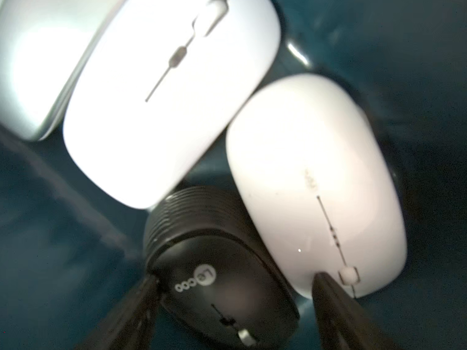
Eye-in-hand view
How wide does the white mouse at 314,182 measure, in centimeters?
5.5

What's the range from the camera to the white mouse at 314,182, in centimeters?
8.0

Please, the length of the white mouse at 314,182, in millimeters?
94

